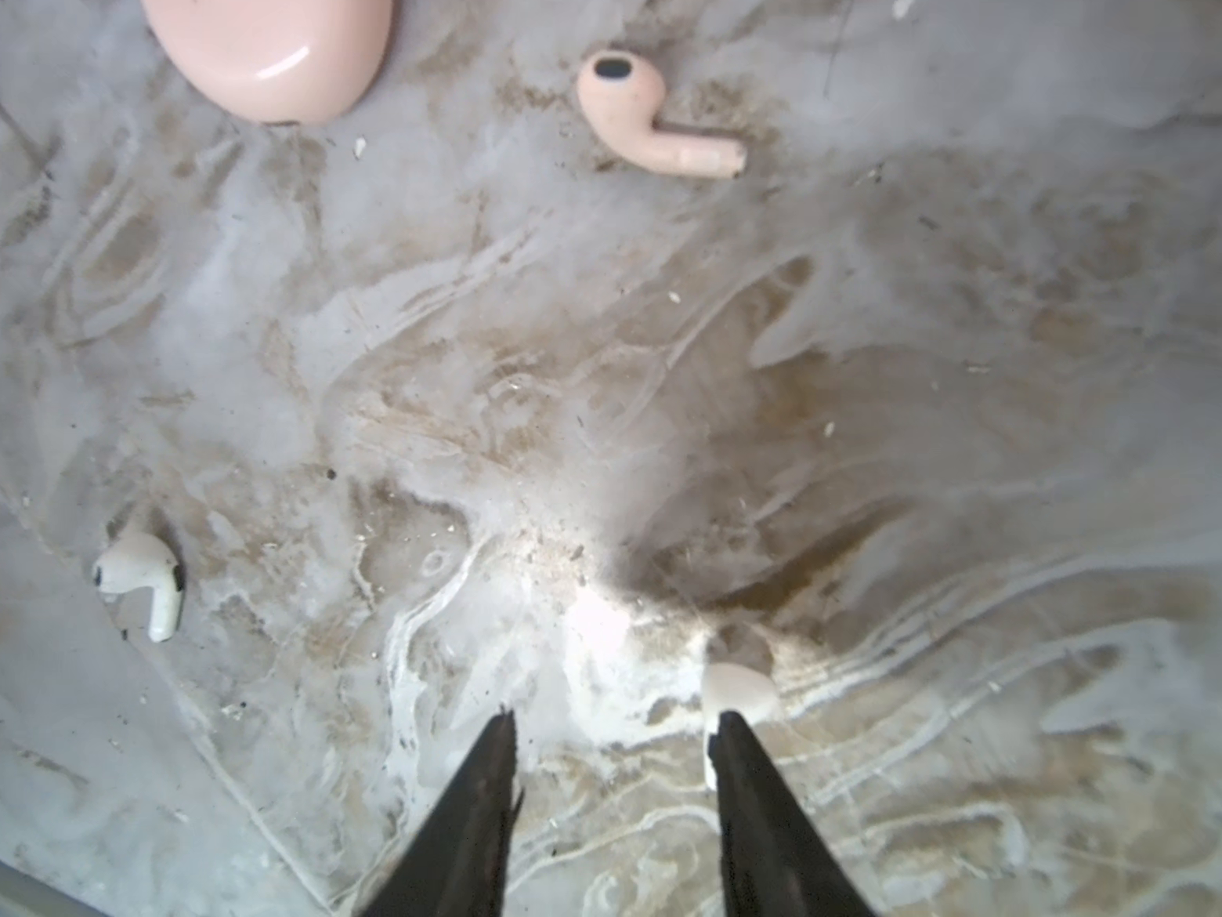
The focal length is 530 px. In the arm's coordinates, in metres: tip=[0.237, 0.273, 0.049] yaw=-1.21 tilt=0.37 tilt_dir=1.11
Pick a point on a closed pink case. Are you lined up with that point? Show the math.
Closed pink case: pixel (266, 41)
Spot straight below the gripper: (647, 638)
Offset right in the image ≈ -0.067 m
Offset up in the image ≈ 0.117 m
Image right, in the arm's axes = (cos(yaw), sin(yaw)) = (cos(-1.21), sin(-1.21)) = (0.353, -0.936)
Image up, in the arm's axes = (-sin(yaw), cos(yaw)) = (0.936, 0.353)
Move = offset right * image right + offset up * image up = -0.067 * (0.353, -0.936) + 0.117 * (0.936, 0.353) = (0.086, 0.104) m
New position = tip + move = (0.237, 0.273) + (0.086, 0.104) = (0.323, 0.377) m
Length of the move = sqrt(0.086^2 + 0.104^2) = 0.135 m
Lined up (within 0.02 m)? 0.135 >= 0.02, so no
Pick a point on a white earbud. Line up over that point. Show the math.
White earbud: pixel (740, 688)
Spot straight below the gripper: (647, 638)
Offset right in the image ≈ 0.022 m
Offset up in the image ≈ -0.009 m
Image right, in the arm's axes = (cos(yaw), sin(yaw)) = (cos(-1.21), sin(-1.21)) = (0.353, -0.936)
Image up, in the arm's axes = (-sin(yaw), cos(yaw)) = (0.936, 0.353)
Move = offset right * image right + offset up * image up = 0.022 * (0.353, -0.936) + (-0.009) * (0.936, 0.353) = (-0.001, -0.024) m
New position = tip + move = (0.237, 0.273) + (-0.001, -0.024) = (0.236, 0.249) m
Length of the move = sqrt((-0.001)^2 + (-0.024)^2) = 0.024 m
Lined up before the move (within 0.02 m)? 0.024 >= 0.02, so no
